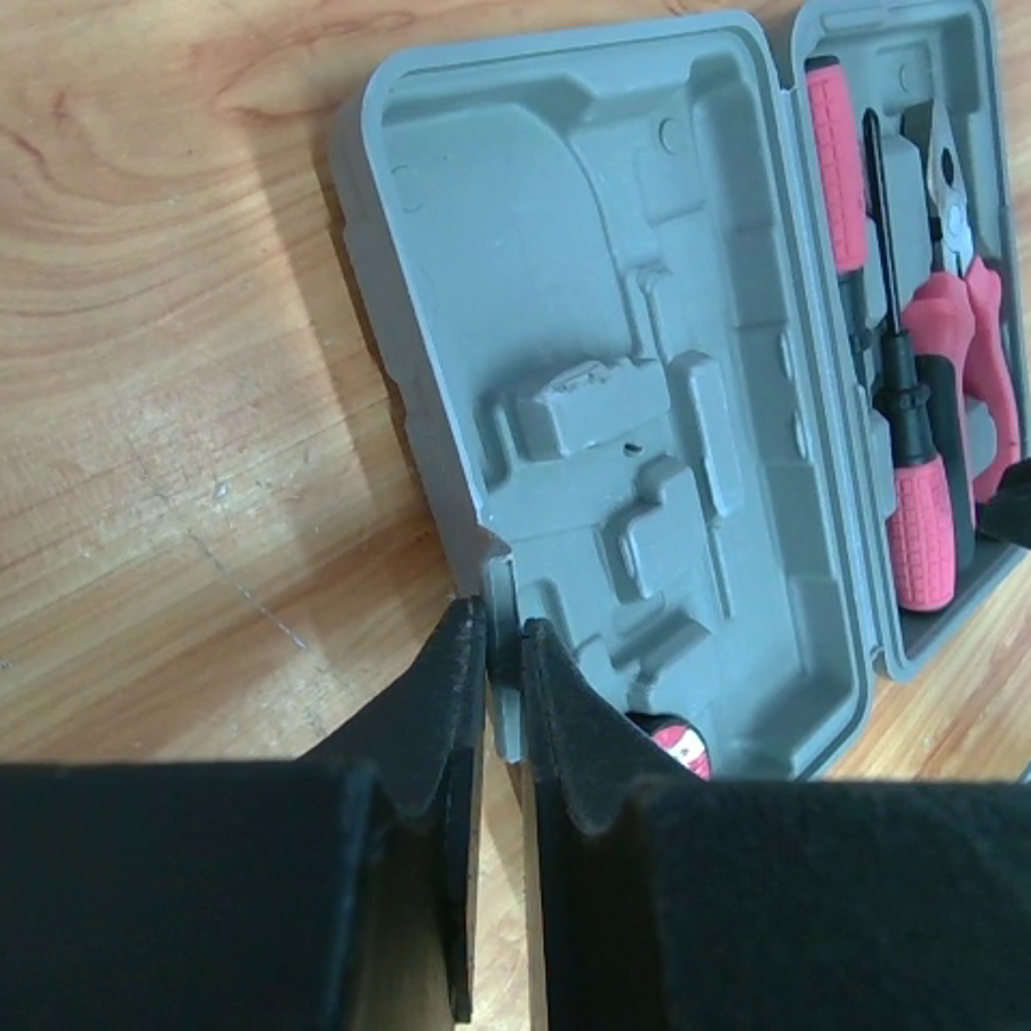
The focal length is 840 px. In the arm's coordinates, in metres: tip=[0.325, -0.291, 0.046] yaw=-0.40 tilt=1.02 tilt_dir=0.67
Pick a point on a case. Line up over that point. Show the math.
Case: at (587, 226)
Going straight down, the gripper lands at: (399, 604)
Error right in the image ≈ 0.043 m
Error up in the image ≈ 0.086 m
Image right, in the arm's axes = (cos(yaw), sin(yaw)) = (cos(-0.40), sin(-0.40)) = (0.921, -0.389)
Image up, in the arm's axes = (-sin(yaw), cos(yaw)) = (0.389, 0.921)
Move = error right · image right + error up · image up = 0.043 · (0.921, -0.389) + 0.086 · (0.389, 0.921) = (0.073, 0.062) m
New position = tip + move = (0.325, -0.291) + (0.073, 0.062) = (0.398, -0.229) m
Length of the move = √(0.073² + 0.062²) = 0.096 m
Lined up before moving (within 0.02 m)? 0.096 ≥ 0.02, so no
